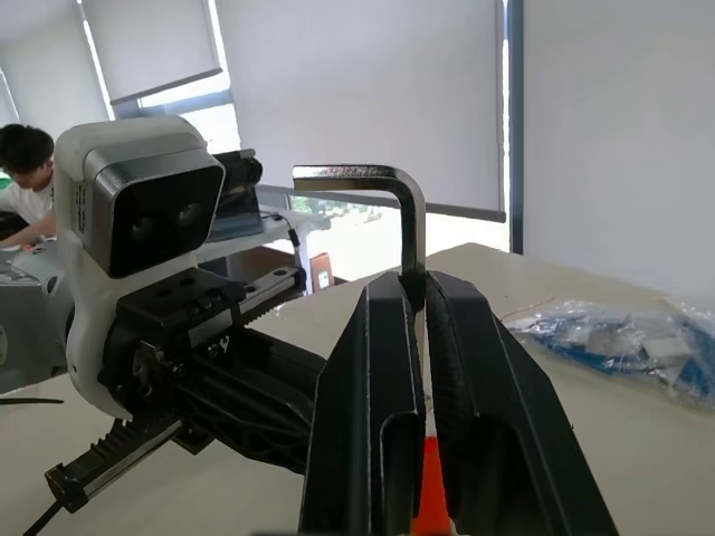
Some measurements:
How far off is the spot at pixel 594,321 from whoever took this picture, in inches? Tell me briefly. The estimated depth of the spot at pixel 594,321 from the camera is 21.1 inches.
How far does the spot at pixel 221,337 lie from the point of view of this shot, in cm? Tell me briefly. From the lens, the spot at pixel 221,337 is about 16.2 centimetres away.
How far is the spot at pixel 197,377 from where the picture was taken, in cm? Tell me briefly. The z-distance from the camera to the spot at pixel 197,377 is 14.9 centimetres.
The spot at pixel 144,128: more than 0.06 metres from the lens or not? yes
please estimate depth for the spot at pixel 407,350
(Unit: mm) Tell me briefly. Measured from the camera, the spot at pixel 407,350 is 68 millimetres away.
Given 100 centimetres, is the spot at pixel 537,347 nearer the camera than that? yes
